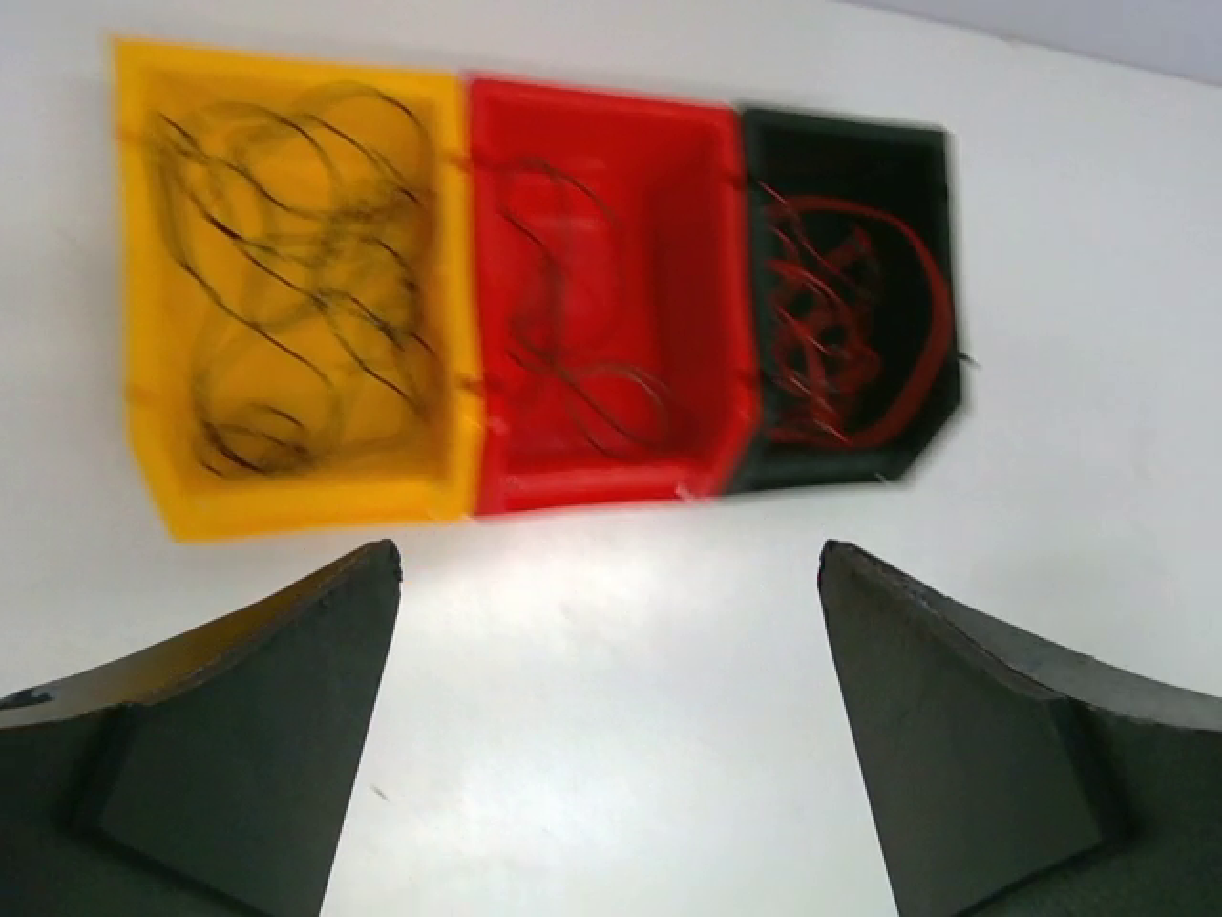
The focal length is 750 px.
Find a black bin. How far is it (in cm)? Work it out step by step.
Location: (841, 461)
Opposite edges: (841, 482), (854, 121)
Apparent size = √((854 − 841)² + (482 − 121)²) = 361 px
Real size ≈ 17.7 cm
Distance from the camera = focal length × real size / apparent size = 750 × 17.7 / 361 = 36.8 cm
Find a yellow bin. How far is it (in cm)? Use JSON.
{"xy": [289, 501], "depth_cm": 29.9}
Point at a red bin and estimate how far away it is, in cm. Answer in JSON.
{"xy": [602, 488], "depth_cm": 34.4}
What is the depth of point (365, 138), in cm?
31.7
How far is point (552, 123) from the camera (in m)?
0.317
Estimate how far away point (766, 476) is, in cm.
37.5
